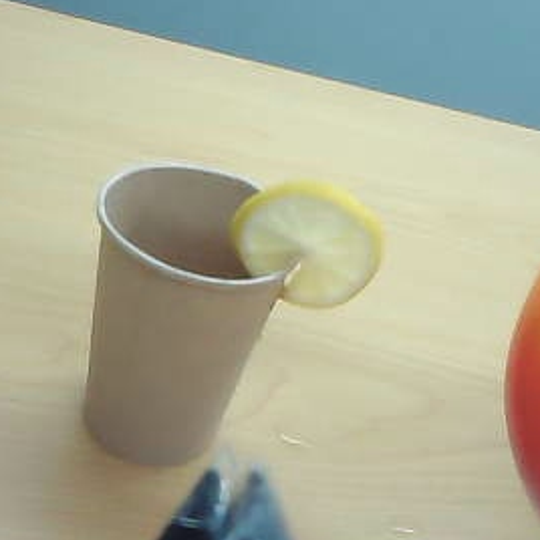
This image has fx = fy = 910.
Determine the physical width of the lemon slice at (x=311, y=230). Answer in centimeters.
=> approx. 3.5 cm
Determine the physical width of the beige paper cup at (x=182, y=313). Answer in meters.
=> approx. 0.060 m
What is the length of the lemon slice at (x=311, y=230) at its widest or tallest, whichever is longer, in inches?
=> approx. 2.0 in
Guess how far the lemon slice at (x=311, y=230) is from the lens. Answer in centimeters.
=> approx. 31.3 cm
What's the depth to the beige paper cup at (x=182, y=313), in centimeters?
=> approx. 29.9 cm
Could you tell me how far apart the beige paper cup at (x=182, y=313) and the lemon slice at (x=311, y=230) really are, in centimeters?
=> approx. 5.1 cm
